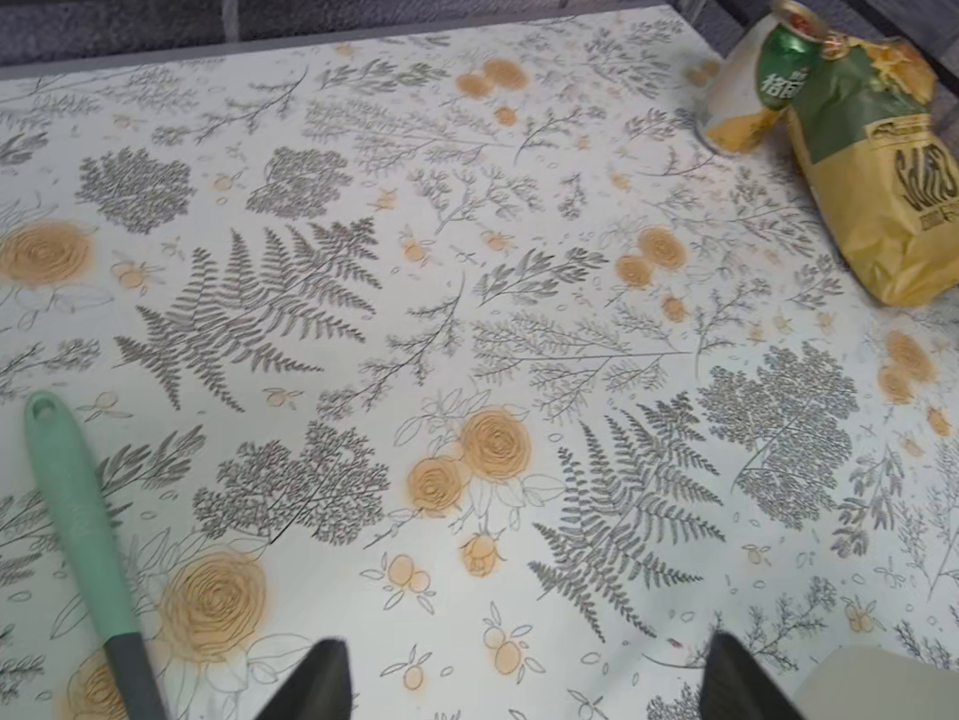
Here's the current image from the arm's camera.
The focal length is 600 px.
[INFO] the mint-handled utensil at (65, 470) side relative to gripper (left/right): left
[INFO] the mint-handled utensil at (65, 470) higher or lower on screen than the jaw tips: higher
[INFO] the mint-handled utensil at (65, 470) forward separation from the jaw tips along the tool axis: 13.5 cm
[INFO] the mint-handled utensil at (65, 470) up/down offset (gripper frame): down by 7.6 cm
